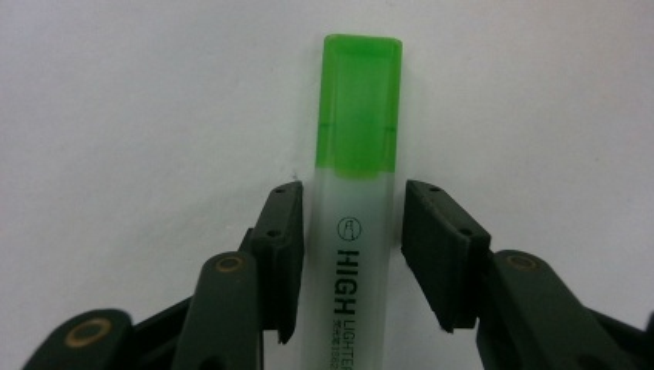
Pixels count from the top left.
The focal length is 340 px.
Q: camera frame: the location of the green marker @ (350, 233) relative to the green cap @ (361, 59), as left/right, up/down, forward/back distances? [millimeters]
A: 3 left, then 52 down, then 1 forward
Q: if the fingers only open to 10 millimeters, is the green cap @ (361, 59) narrow enough for them?
A: No
